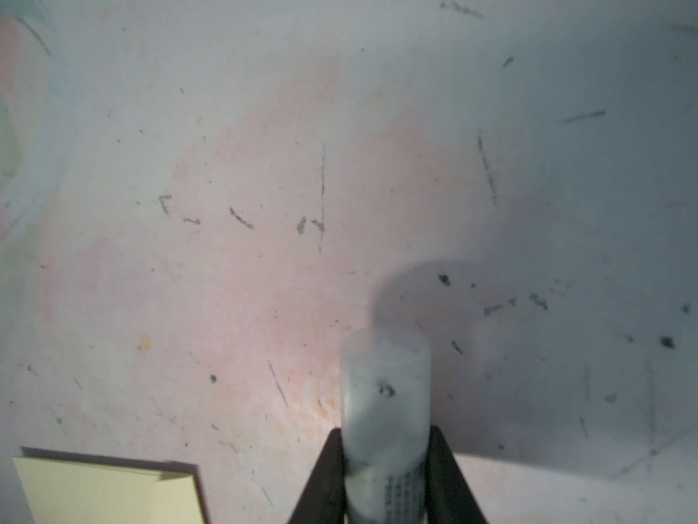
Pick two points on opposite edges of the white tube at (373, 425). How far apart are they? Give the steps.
True size ≈ 2.3 cm
Endpoints: (342, 425), (429, 425)
Size in pixels = 429 − 342 = 87 px
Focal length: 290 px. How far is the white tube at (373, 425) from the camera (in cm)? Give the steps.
Depth = focal length × true size ÷ size in pixels = 290 × 2.3 ÷ 87 = 7.7 cm
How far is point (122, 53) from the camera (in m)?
0.10
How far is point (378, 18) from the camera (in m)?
0.08
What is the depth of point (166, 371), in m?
0.12
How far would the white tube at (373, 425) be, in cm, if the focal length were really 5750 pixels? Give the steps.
Depth = focal length × true size ÷ size in pixels = 5750 × 2.3 ÷ 87 = 152.0 cm
